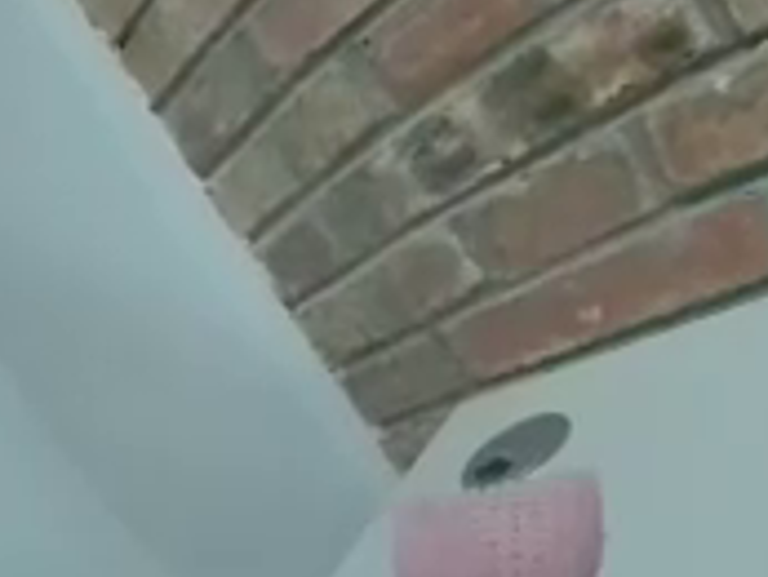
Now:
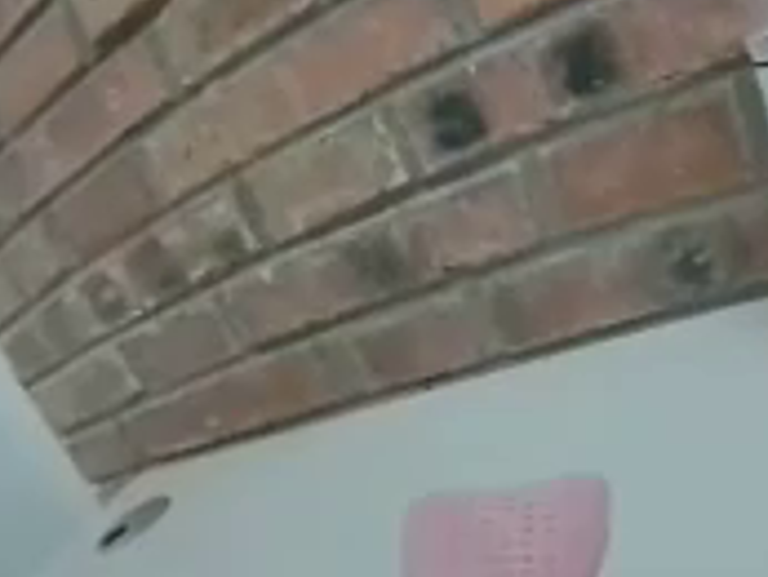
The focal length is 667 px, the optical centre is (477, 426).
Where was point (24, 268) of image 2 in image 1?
[308, 133]
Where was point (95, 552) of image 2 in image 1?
[461, 489]
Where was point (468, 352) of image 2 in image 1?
out of view
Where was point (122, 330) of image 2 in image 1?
[463, 197]
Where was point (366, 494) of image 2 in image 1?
out of view
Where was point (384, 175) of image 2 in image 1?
out of view
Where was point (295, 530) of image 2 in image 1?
out of view
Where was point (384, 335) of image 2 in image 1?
out of view
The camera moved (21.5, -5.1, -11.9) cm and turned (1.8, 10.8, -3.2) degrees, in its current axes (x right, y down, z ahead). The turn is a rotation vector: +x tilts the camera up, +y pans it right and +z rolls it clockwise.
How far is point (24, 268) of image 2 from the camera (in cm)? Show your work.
In image 1: (308, 133)
Lens distortion: too large to triangulate
Depth ≈ 50.6 cm
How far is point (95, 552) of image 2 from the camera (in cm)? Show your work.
In image 1: (461, 489)
Lens distortion: too large to triangulate
Depth ≈ 46.2 cm
